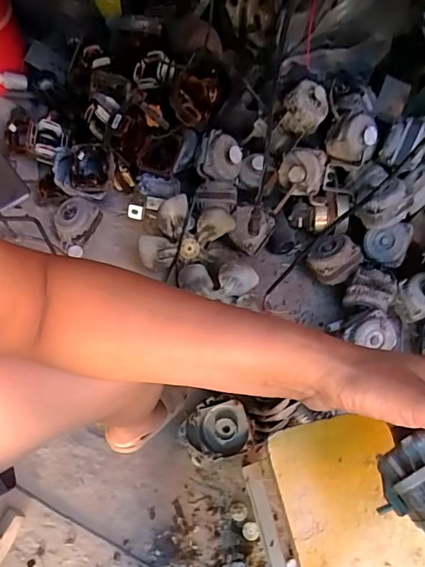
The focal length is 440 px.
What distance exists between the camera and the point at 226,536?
69.2 centimetres

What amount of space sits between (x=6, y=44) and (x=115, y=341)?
98.1 cm

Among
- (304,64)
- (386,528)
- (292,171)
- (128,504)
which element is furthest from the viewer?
(304,64)

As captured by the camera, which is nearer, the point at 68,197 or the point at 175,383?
the point at 175,383

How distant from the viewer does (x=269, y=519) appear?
637mm

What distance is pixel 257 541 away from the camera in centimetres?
69.1

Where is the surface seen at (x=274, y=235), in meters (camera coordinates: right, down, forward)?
(0.121, -0.084, 0.931)

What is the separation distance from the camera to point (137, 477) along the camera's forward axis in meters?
0.739

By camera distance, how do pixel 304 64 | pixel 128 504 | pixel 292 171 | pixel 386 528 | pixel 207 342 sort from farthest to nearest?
pixel 304 64 > pixel 292 171 > pixel 128 504 > pixel 386 528 > pixel 207 342

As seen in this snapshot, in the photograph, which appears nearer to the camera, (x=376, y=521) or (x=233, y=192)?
(x=376, y=521)

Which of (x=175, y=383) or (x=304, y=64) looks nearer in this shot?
(x=175, y=383)

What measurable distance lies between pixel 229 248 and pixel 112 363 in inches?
25.72

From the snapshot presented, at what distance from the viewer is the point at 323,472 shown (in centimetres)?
35.1

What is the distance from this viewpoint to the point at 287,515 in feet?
1.095

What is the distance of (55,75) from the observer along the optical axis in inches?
42.36

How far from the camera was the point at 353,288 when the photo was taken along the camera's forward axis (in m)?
0.837

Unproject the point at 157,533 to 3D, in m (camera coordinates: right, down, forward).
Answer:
(-0.095, 0.427, 0.685)

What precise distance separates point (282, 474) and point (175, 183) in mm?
700

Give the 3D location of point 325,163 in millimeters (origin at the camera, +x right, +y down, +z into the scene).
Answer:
(212, -214, 930)

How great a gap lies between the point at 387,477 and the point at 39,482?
2.166 feet

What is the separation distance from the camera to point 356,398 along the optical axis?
10.46 inches

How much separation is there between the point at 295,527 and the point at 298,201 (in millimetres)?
707

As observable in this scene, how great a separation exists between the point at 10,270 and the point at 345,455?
0.293 meters
